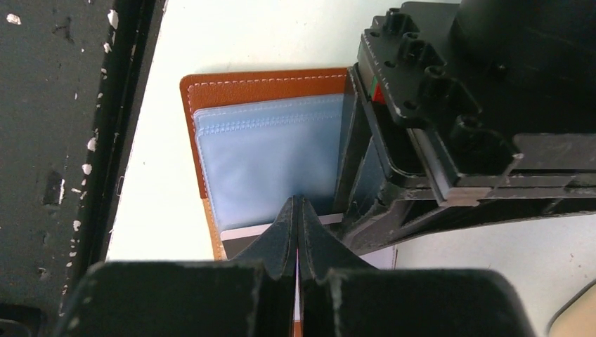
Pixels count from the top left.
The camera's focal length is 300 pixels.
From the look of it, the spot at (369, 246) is 0.131 m from the camera.
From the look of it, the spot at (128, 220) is 0.153 m from the camera.
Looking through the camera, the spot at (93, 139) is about 0.131 m away.
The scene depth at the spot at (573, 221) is 0.193 m.
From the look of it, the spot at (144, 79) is 0.125 m from the camera.
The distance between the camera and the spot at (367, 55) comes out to 0.095 m.
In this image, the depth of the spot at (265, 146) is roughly 0.135 m.
